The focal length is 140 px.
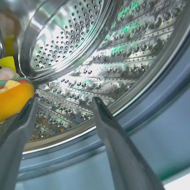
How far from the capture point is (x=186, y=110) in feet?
0.457

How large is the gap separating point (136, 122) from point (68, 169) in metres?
0.101

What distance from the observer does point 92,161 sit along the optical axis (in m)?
0.171

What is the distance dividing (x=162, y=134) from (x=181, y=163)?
0.094 feet

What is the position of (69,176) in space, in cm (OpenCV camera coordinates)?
(-3.1, 9.9, 16.0)

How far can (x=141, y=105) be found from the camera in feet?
0.536

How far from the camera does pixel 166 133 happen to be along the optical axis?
5.83 inches

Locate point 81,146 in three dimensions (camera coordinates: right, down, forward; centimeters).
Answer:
(-1.9, 6.9, 18.0)

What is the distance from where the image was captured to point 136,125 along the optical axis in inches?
6.58

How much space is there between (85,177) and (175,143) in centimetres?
10.1

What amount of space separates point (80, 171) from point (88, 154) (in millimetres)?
22

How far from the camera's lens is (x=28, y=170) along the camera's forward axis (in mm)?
161

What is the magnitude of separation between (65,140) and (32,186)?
0.066 meters

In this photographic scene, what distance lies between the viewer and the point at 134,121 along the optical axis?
0.551 ft

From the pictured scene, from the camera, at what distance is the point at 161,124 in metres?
0.152

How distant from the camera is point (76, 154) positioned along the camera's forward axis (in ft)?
0.580

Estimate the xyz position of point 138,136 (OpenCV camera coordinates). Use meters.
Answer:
(0.047, 0.046, 0.162)
